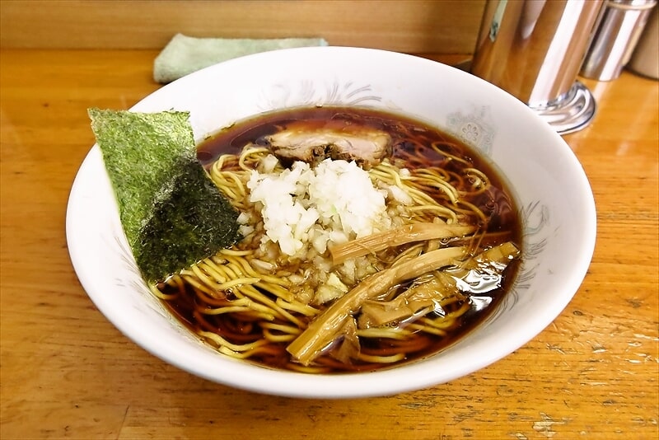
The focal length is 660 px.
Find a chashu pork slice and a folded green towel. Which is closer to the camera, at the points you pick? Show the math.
Chashu pork slice: pixel (329, 144), depth ~ 30.6 cm
Folded green towel: pixel (214, 52), depth ~ 39.0 cm
Compare the depths: 30.6 < 39.0
Answer: chashu pork slice
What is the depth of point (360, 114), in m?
0.329
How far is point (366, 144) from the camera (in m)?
0.310
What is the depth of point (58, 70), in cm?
39.8
